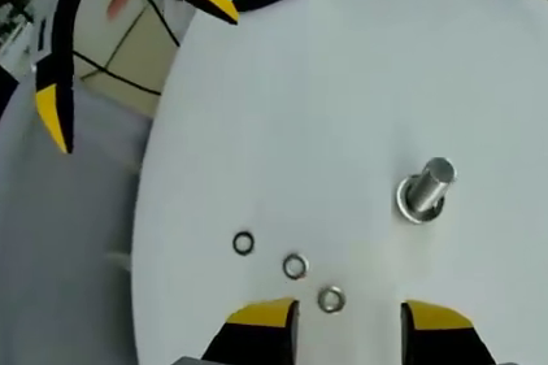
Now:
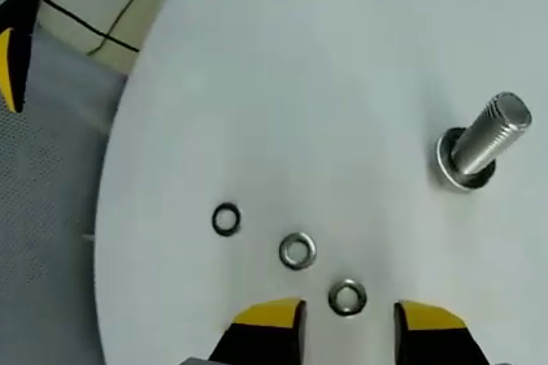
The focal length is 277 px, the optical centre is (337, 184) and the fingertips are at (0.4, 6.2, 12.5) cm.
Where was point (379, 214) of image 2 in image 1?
[356, 240]
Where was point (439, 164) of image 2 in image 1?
[399, 204]
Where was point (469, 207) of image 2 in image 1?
[425, 234]
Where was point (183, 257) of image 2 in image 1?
[210, 271]
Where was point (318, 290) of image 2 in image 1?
[310, 293]
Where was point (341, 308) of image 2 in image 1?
[326, 306]
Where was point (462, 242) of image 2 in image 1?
[419, 260]
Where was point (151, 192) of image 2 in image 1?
[181, 222]
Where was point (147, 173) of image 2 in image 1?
[177, 206]
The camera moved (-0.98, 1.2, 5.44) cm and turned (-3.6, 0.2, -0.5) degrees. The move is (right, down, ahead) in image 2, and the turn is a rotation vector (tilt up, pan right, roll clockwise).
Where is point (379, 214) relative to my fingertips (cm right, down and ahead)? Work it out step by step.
Match in image 1: (356, 240)
Lens distortion: small
Without the rotation = (356, 240) rotated by (3.6, -0.2, 0.5) degrees = (354, 222)
Parallax in x = 354 − 379 = -25 px
Pixels from centre = 354 − 337 = 17 px
Depth = (focal length × move right − pixels from centre × move ahead) ÷ parallax = (277 × (-0.98) − 17 × 5.44) ÷ (-25) = (-271.46 − 92.48) ÷ (-25) = -363.94 ÷ (-25) = 14.6 cm
Right of the camera = (x − centre x) × depth ÷ focal length = (379 − 337) × 14.6 ÷ 277 = 2.2 cm
Down from the camera = (y − centre y) × depth ÷ focal length = (214 − 184) × 14.6 ÷ 277 = 1.6 cm
From the fingertips = (right, down, depth) − fingertips = (2.2, 1.6, 14.6) − (0.4, 6.2, 12.5) = (1.8, -4.6, 2.1) cm
Between the fingers? no
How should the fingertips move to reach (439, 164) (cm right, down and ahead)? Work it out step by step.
Match in image 1: (399, 204)
Lens distortion: too large to triangulate
Estimated depth ≈ 13.6 cm
Right of the camera ≈ 5.2 cm
Down from the camera ≈ -1.0 cm
From the fingertips = (right, down, depth) − fingertips = (5.2, -1.0, 13.6) − (0.4, 6.2, 12.5) = (4.8, -7.2, 1.1) cm
Between the fingers? no
